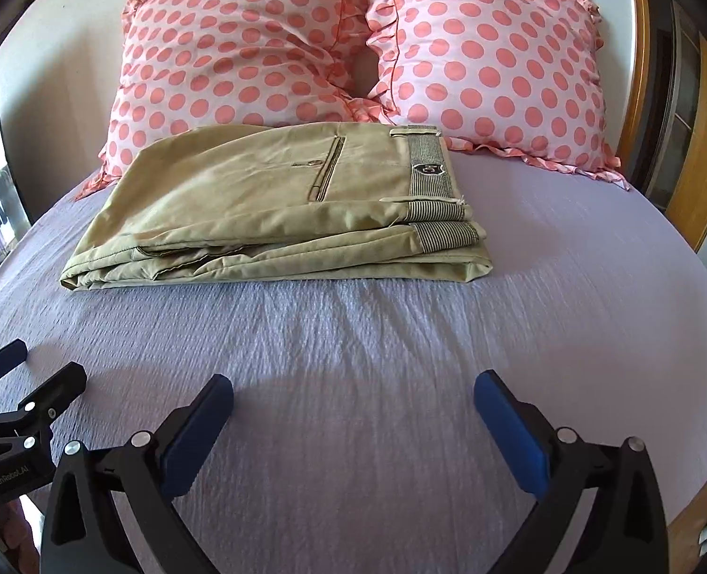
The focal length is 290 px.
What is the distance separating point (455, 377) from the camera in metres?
0.114

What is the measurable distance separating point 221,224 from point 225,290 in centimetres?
3.7

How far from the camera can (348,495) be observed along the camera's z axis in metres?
0.082

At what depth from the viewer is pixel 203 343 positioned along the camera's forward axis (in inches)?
5.00

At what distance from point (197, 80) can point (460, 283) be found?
432mm

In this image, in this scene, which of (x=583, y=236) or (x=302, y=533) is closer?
(x=302, y=533)

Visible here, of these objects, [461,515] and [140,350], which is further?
[140,350]

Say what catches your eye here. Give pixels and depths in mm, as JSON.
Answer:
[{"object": "lilac textured bedsheet", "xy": [355, 364], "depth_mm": 121}]

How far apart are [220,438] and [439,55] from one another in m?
0.434

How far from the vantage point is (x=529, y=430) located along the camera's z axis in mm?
65

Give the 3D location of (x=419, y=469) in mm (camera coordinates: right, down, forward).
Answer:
(24, 66, 88)

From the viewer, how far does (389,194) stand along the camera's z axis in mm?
183

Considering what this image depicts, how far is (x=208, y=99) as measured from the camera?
0.992 feet

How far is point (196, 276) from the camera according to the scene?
0.476 feet

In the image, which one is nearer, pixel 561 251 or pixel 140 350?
pixel 140 350

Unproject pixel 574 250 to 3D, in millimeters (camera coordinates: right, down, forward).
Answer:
(179, -31, 183)

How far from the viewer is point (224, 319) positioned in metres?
0.139

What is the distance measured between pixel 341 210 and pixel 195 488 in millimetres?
149
